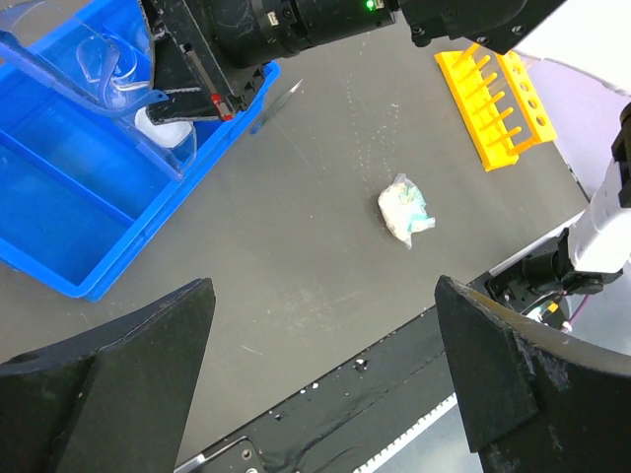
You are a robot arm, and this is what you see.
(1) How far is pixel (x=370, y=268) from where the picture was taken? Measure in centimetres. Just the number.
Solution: 54.4
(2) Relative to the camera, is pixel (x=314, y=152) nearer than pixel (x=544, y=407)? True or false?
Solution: False.
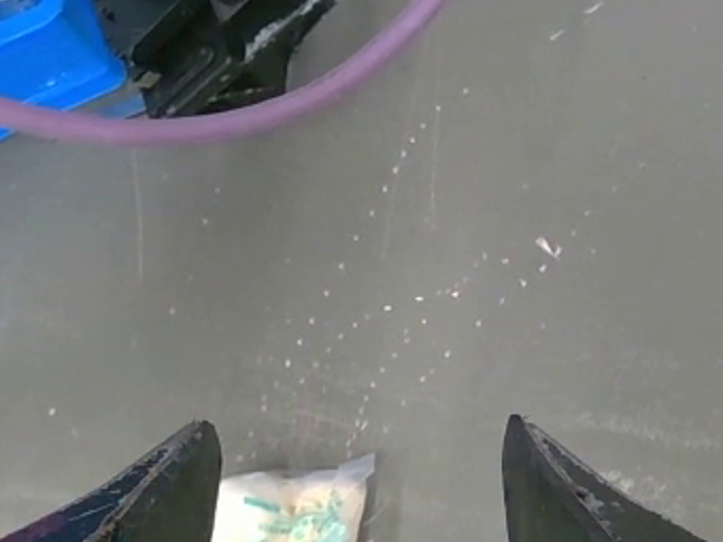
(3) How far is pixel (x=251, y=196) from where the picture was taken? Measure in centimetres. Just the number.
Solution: 42.3
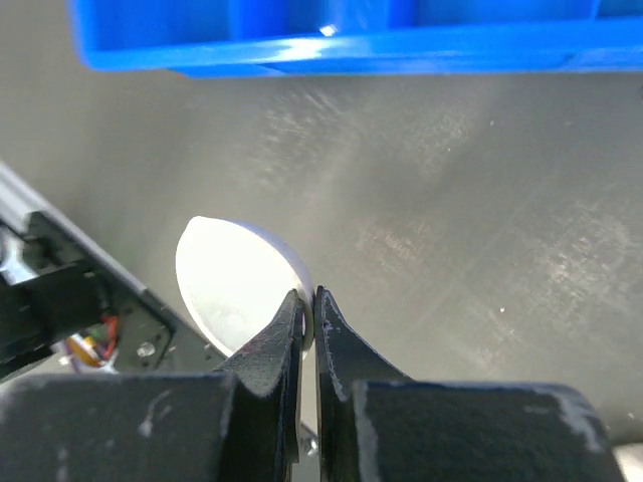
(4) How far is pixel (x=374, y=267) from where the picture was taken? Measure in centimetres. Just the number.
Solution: 28.1
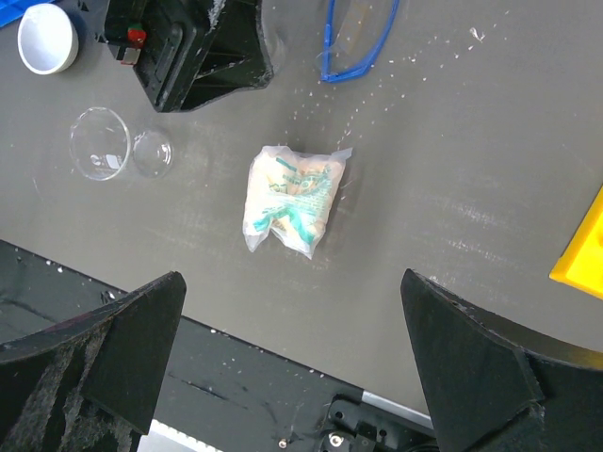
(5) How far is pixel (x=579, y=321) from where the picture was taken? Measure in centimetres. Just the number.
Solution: 28.7
